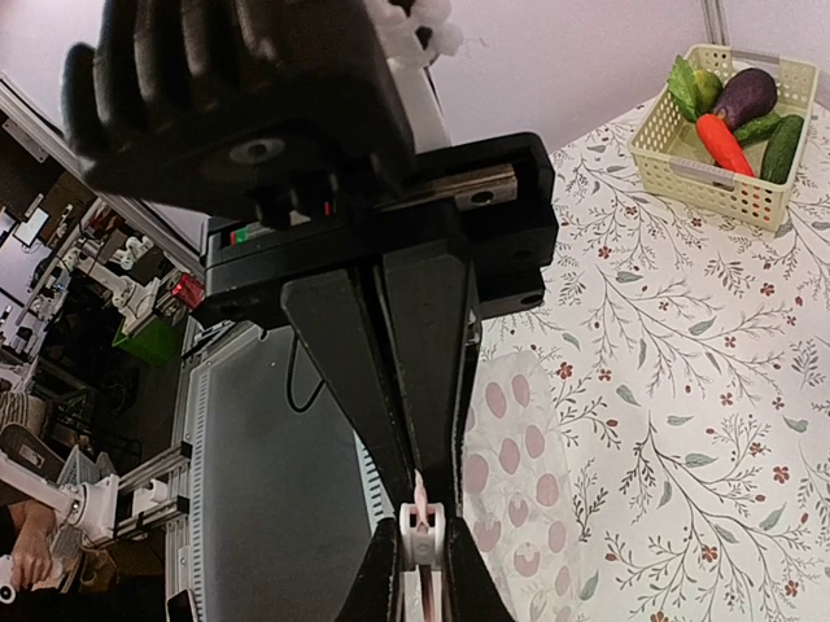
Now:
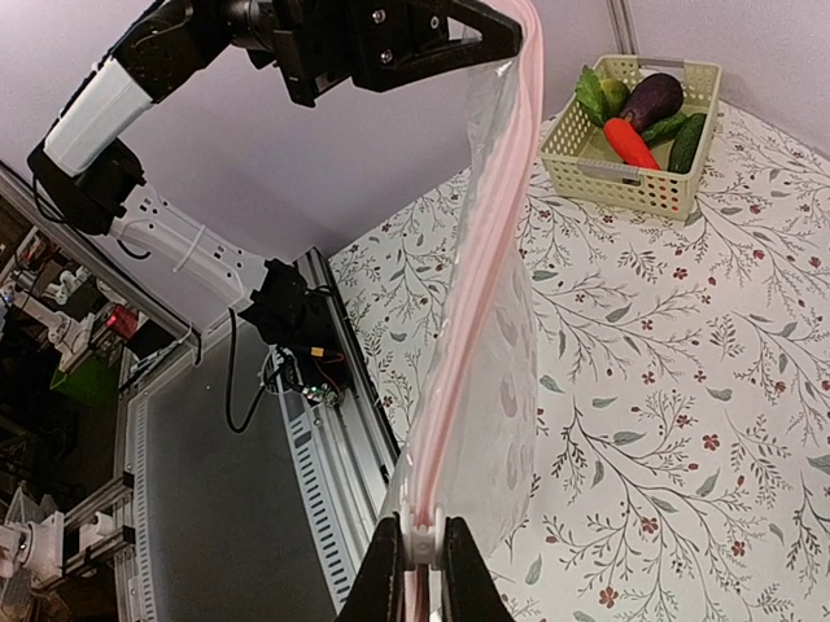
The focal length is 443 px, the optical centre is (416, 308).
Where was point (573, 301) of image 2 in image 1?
[657, 308]
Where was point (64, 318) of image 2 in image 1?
[129, 282]
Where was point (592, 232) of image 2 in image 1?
[679, 235]
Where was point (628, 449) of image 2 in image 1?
[698, 472]
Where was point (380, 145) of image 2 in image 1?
[461, 126]
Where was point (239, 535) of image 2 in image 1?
[295, 518]
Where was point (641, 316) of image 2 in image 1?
[724, 332]
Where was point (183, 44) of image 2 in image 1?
moved
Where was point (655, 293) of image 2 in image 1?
[741, 308]
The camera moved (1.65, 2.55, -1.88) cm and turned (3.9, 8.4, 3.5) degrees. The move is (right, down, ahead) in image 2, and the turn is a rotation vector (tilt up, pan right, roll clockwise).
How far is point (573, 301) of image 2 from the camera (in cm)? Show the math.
Match in image 1: (657, 308)
Lens distortion: too large to triangulate
Depth by eye ≈ 49.0 cm
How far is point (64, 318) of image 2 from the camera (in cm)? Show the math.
Match in image 1: (129, 282)
Lens distortion: too large to triangulate
Depth by eye ≈ 102.6 cm
